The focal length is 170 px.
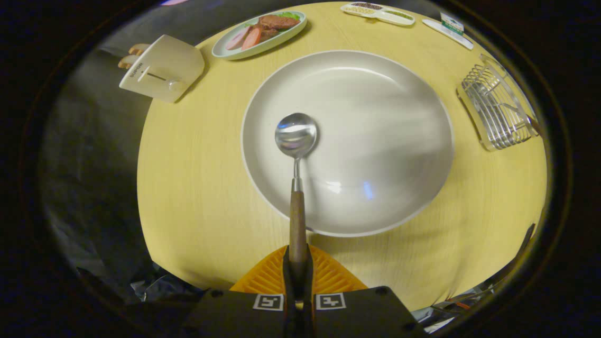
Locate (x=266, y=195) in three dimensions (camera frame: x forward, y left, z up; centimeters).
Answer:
(16.3, 3.3, -3.0)

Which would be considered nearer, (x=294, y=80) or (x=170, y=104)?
(x=294, y=80)

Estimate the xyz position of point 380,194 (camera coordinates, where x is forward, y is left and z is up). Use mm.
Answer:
(151, -77, -27)

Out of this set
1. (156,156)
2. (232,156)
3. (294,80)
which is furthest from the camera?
(156,156)

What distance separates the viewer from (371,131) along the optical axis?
16.6 cm

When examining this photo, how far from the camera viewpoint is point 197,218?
225 millimetres

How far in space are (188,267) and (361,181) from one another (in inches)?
13.11

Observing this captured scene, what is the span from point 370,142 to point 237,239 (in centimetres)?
20.8

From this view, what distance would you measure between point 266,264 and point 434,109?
0.714ft

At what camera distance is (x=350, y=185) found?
0.164 meters

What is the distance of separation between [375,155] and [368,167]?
1.6 centimetres

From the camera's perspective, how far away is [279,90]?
0.195 meters

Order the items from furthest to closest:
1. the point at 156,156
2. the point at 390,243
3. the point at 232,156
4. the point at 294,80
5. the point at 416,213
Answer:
1. the point at 156,156
2. the point at 232,156
3. the point at 294,80
4. the point at 390,243
5. the point at 416,213

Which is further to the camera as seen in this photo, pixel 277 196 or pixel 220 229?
pixel 220 229

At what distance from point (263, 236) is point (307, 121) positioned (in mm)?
159

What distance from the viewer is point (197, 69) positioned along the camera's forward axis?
260 mm

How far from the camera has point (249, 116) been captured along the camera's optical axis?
0.184 m

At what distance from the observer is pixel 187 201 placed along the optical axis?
237 millimetres

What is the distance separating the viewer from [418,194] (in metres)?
0.131

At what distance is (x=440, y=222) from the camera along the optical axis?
13.2 cm

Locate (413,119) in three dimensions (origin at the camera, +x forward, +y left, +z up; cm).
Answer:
(15.1, -12.0, 6.3)

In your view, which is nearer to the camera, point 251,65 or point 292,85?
point 292,85

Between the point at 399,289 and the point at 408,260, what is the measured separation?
0.046 meters
